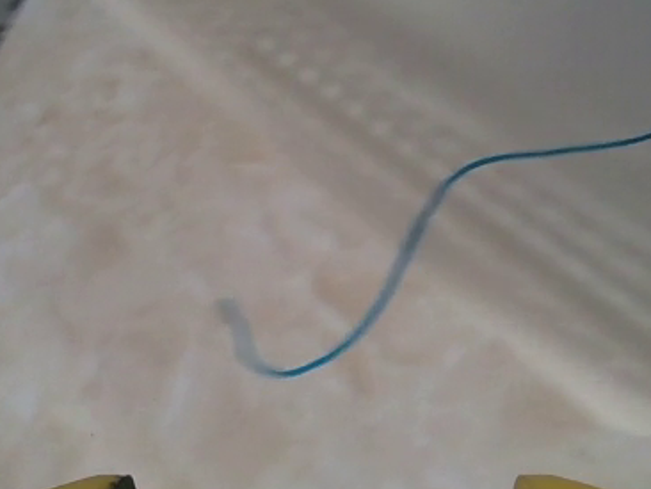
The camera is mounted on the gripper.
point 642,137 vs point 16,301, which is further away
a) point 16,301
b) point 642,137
a
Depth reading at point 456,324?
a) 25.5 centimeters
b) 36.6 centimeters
a
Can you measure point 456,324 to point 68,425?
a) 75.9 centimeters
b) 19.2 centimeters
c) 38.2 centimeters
b
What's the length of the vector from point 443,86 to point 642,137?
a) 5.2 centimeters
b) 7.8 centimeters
b
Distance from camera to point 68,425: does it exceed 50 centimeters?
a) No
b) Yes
a
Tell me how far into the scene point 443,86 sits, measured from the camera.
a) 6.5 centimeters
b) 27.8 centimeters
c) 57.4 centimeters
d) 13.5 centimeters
b
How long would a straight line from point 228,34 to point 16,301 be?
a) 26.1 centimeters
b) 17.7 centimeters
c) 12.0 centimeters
b
